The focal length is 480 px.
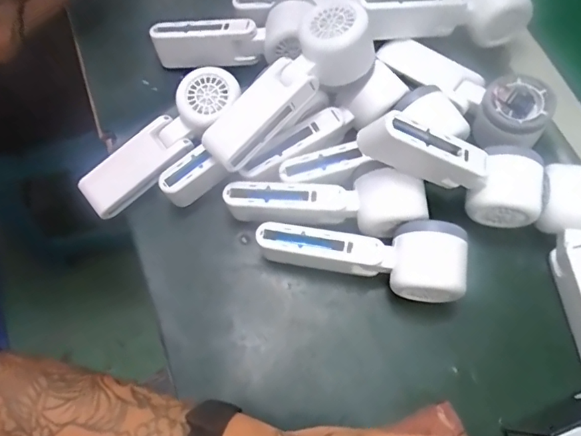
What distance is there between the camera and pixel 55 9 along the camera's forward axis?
462 mm

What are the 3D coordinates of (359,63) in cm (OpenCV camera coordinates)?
(5.5, -12.4, 38.9)

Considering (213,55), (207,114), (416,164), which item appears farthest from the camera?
(213,55)

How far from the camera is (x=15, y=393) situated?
31.6 centimetres

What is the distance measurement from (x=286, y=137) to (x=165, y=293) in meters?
0.169

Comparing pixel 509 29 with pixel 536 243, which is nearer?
pixel 536 243

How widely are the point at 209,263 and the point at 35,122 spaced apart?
50.0cm

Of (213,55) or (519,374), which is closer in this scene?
(519,374)

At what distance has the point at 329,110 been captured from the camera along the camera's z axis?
41.9cm

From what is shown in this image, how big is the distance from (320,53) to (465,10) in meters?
0.169

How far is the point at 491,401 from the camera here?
0.373 metres

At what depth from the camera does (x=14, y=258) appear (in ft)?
3.239

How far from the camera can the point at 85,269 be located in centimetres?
103.0

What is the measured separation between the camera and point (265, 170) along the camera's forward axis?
1.359 ft

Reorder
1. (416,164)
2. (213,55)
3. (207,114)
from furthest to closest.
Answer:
1. (213,55)
2. (207,114)
3. (416,164)

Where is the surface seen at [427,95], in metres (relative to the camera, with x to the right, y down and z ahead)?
(0.115, -0.103, 0.409)

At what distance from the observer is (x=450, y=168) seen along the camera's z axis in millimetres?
376

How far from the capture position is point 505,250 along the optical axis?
41.7 cm

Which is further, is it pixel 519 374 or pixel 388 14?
pixel 388 14

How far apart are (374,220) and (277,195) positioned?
0.272 ft

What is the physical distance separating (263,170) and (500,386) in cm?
25.7

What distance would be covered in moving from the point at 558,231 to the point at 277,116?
9.70 inches

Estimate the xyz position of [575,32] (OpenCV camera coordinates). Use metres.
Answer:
(0.434, -0.283, 0.739)
